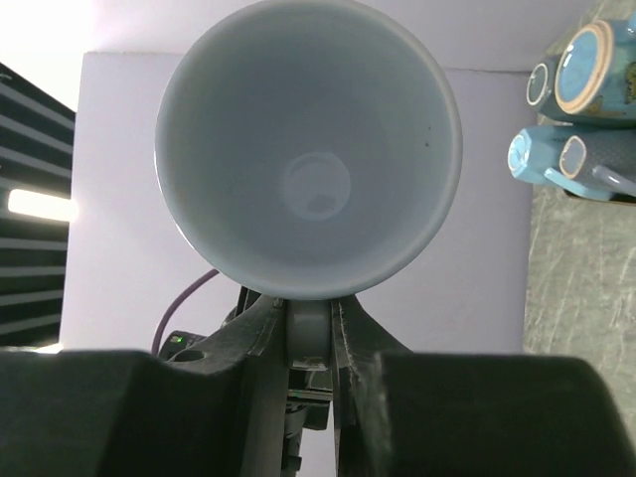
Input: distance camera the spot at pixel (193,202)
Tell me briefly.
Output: It's 11.9 cm away.
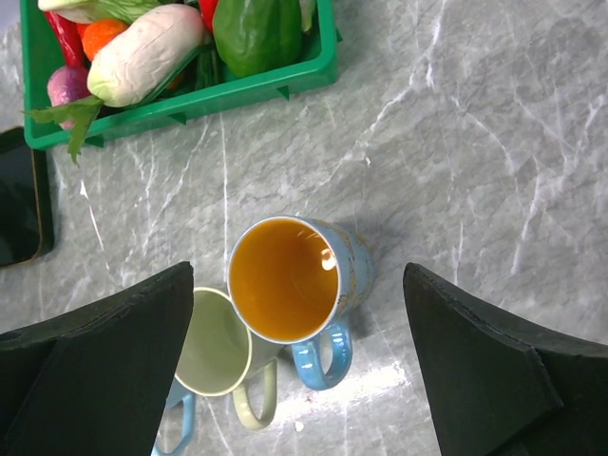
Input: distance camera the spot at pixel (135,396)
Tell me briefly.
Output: It's 10.1 cm away.
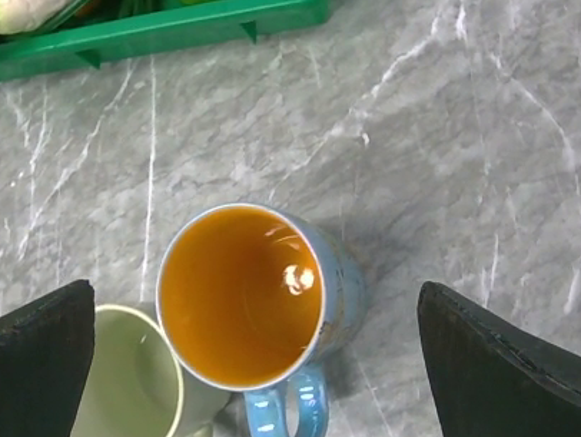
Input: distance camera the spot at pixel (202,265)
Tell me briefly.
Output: It's 29.2 cm away.
